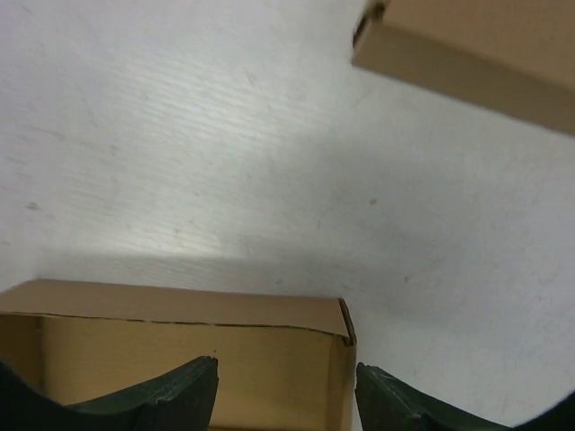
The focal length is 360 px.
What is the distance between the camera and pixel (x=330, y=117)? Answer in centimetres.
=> approx. 17.9 cm
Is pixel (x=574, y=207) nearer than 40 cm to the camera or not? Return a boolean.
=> true
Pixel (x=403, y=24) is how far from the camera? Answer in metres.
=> approx. 0.127 m
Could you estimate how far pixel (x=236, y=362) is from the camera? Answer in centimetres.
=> approx. 20.4 cm
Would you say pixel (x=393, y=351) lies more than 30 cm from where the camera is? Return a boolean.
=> false
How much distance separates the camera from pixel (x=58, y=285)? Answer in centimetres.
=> approx. 19.0 cm
